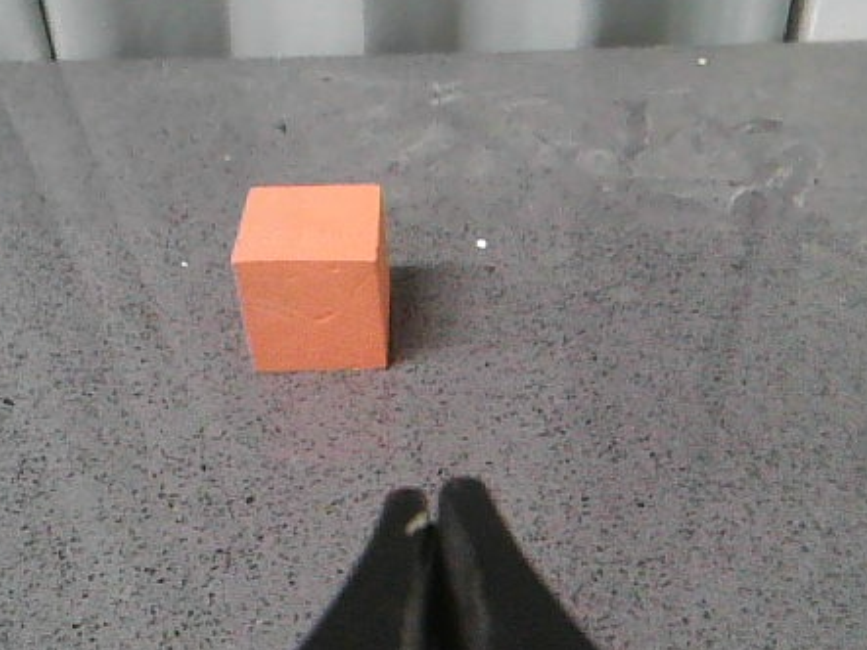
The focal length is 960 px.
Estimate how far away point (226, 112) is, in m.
0.630
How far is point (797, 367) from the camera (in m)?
0.420
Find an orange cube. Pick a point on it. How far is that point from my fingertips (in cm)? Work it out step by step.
Where the fingertips would meet: pixel (457, 559), depth ≈ 11.7 cm
Orange cube: pixel (310, 263), depth ≈ 39.1 cm
Forward = object depth - fingertip depth = 39.1 - 11.7 = 27.4 cm
Right of the fingertips ≈ -5.3 cm
Down from the fingertips ≈ -4.5 cm
Straight-line distance = √(forward² + right² + down²) = √(27.4² + (-5.3)² + (-4.5)²) = 28.3 cm
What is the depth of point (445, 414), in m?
0.404
